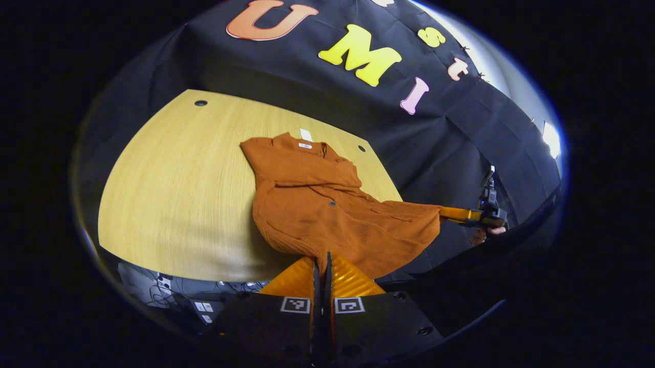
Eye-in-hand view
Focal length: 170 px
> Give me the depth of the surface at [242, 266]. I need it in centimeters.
24.1 centimeters
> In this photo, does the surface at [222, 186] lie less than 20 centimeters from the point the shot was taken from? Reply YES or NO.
NO
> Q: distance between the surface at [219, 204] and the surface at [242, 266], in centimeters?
15.1 centimeters
